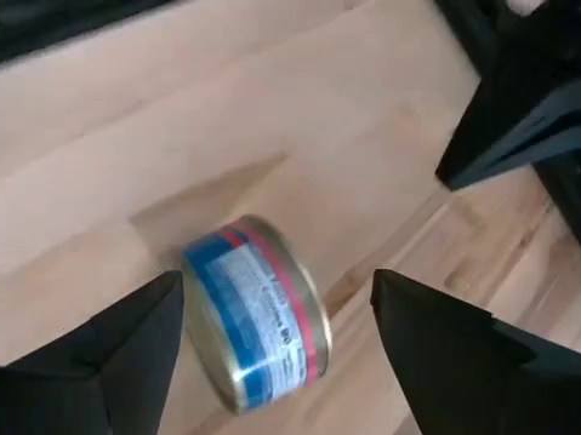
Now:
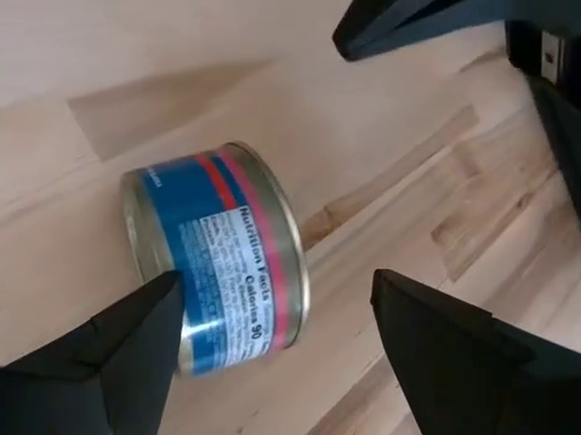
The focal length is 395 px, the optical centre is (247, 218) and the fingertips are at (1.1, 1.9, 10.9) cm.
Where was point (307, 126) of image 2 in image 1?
[323, 205]
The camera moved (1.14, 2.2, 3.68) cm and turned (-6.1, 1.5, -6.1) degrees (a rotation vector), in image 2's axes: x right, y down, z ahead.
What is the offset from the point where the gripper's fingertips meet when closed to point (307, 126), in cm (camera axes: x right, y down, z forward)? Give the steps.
In image 1: (323, 205)
Lens distortion: small
Without the rotation = (323, 205) rotated by (6.1, -1.5, 6.1) degrees = (316, 171)
Shift in y = 171 - 126 = 45 px
Pixels from centre = 171 - 218 = -47 px
Depth = (focal length * move down - pixels from centre * move ahead) / shift = (395 * 2.2 - (-47) * 3.68) / 45 = (869 - (-172.96)) / 45 = 1041.96 / 45 = 23.2 cm
Right of the camera = (x - centre x) * depth / focal length = (307 - 247) * 23.2 / 395 = 3.5 cm
Down from the camera = (y - centre y) * depth / focal length = (126 - 218) * 23.2 / 395 = -5.4 cm
From the fingertips = (right, down, depth) - fingertips = (3.5, -5.4, 23.2) - (1.1, 1.9, 10.9) = (2.4, -7.3, 12.3) cm
Is that point where the fingertips would close? no
